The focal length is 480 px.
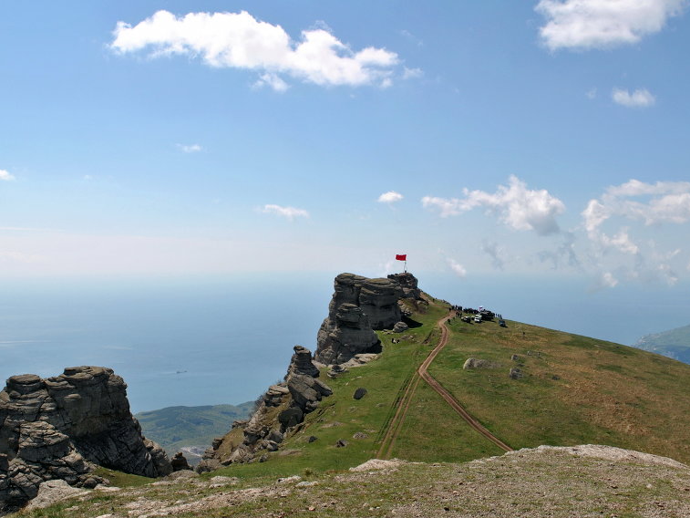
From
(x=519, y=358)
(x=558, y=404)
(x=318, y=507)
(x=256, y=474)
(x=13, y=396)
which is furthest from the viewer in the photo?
(x=519, y=358)

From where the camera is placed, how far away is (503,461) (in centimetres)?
3772

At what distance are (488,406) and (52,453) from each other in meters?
44.0

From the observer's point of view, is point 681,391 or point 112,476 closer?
point 112,476

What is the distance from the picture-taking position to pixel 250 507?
27.2 metres

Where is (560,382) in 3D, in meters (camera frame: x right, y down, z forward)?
(30.50, 17.67, 65.05)

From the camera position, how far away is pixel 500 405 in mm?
58069

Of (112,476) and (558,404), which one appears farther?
(558,404)

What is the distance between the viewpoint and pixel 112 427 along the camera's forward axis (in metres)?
52.0

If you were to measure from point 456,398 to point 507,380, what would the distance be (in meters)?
9.99

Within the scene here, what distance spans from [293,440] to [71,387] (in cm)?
2158

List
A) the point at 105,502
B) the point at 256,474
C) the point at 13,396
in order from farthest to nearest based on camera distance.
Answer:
the point at 13,396 → the point at 256,474 → the point at 105,502

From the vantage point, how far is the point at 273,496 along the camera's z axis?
2894 centimetres

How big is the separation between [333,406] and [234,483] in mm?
27944

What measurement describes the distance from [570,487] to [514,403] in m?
31.5

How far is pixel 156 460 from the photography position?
179 ft

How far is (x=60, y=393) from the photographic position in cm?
4807

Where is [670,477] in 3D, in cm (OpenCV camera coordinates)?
(2209, 1492, 3035)

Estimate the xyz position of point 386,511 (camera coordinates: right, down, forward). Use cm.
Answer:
(229, 1314, 2492)

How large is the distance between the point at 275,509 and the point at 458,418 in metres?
33.1

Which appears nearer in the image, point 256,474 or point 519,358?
point 256,474

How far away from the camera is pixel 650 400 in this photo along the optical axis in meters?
61.5

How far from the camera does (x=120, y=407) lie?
52.9 m
